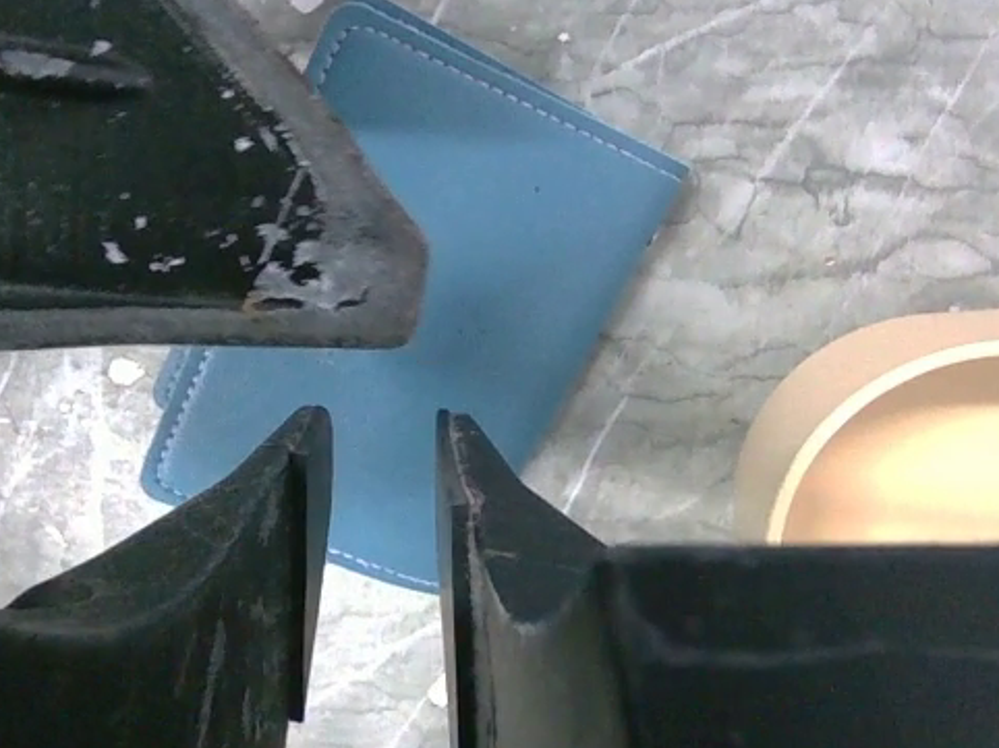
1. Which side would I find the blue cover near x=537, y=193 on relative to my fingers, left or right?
right
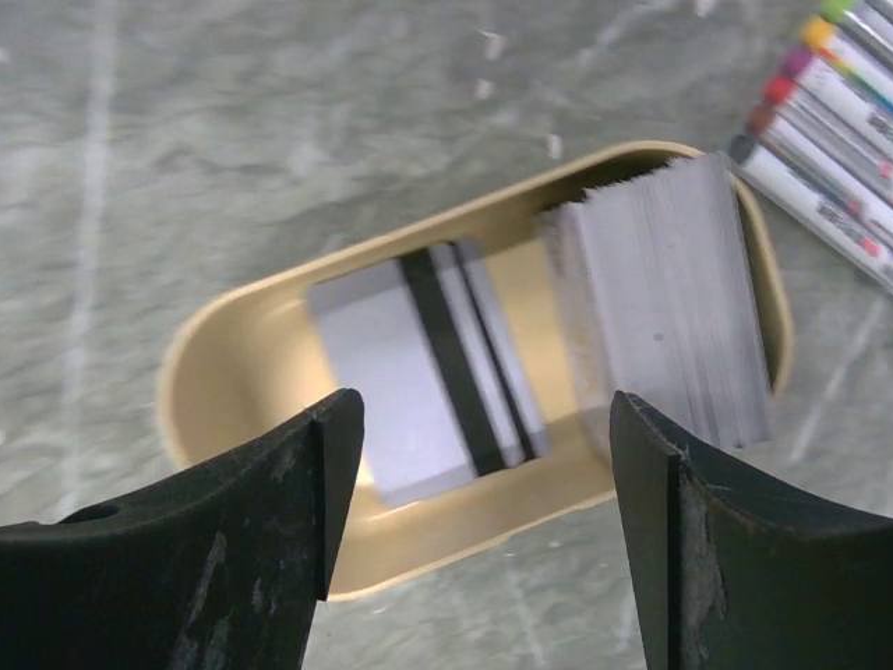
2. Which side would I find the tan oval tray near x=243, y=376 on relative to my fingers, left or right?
left
